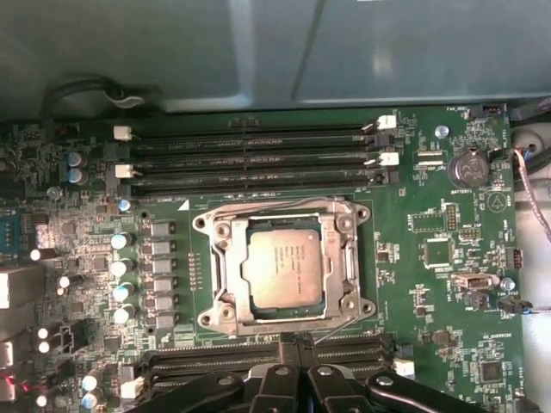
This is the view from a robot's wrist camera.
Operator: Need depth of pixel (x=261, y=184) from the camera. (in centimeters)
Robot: Approximately 19.4 centimeters.
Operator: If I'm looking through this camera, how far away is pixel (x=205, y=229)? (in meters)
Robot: Maybe 0.195 meters.
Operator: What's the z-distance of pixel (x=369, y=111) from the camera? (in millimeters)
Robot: Around 202 millimeters.
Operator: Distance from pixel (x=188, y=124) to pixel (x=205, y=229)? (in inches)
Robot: 2.4 inches
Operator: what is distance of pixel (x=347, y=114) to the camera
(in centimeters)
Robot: The depth is 20.1 centimeters.
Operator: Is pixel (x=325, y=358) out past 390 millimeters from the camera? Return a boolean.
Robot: false
